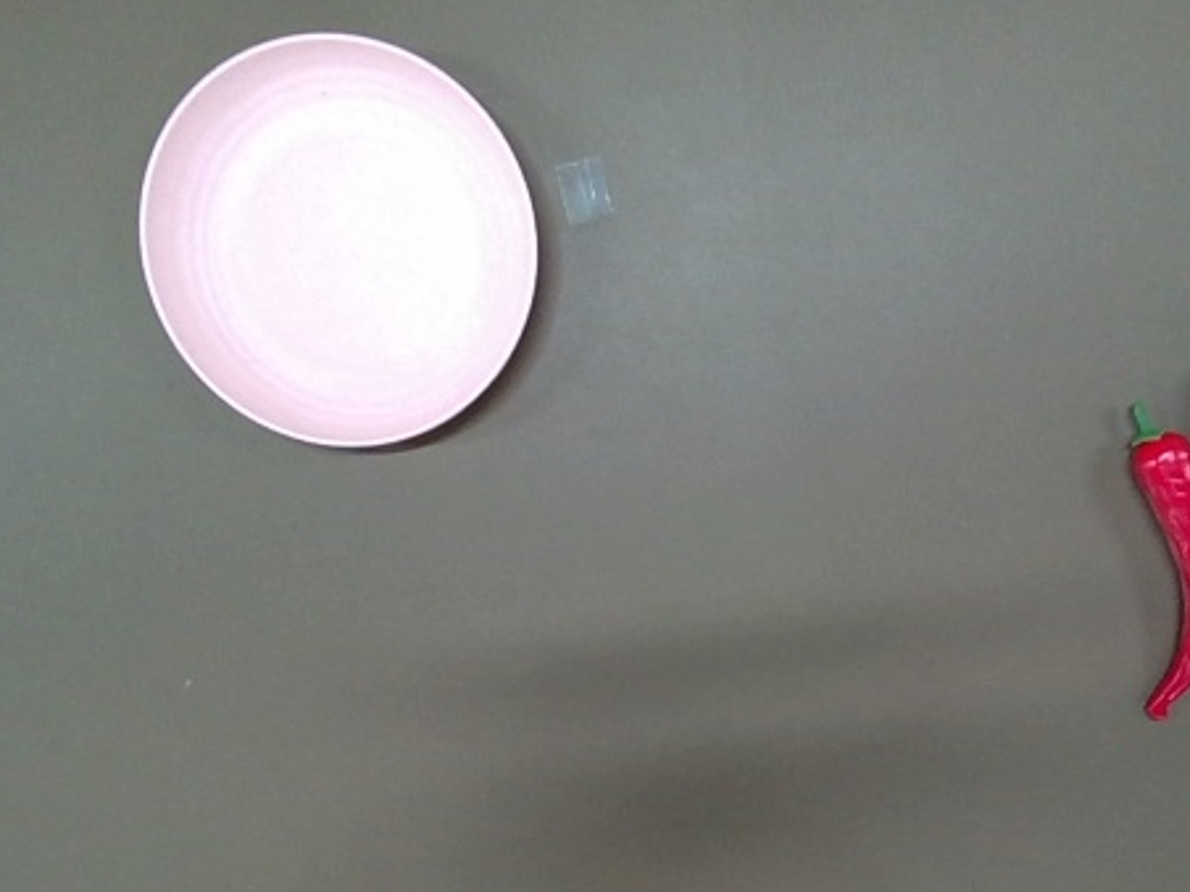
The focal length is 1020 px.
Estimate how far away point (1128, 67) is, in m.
0.514
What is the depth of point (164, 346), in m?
0.538
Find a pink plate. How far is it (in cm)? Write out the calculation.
Position in the image: (340, 235)
Endpoints: (190, 91), (488, 389)
Size in pixels = sqrt((488 - 190)**2 + (389 - 91)**2) = 421 px
Physical size ~ 19.9 cm
Distance = focal length * physical size / size in pixels = 1020 * 19.9 / 421 = 48.2 cm
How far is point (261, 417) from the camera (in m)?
0.521
